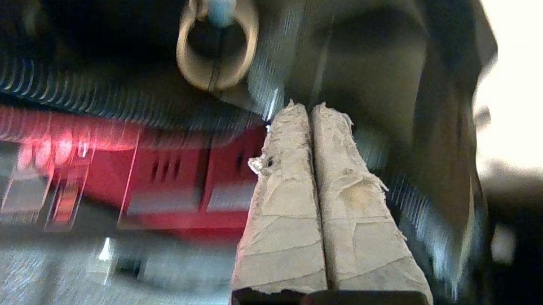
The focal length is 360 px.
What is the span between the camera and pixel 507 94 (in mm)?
287

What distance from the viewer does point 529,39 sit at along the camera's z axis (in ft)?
0.749

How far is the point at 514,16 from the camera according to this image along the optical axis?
211 millimetres

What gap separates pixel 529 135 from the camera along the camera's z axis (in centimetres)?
34.4

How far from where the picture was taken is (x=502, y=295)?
421 millimetres

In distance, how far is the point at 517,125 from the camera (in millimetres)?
331

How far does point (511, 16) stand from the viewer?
0.212m

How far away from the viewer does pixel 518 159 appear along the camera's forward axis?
39.5 cm
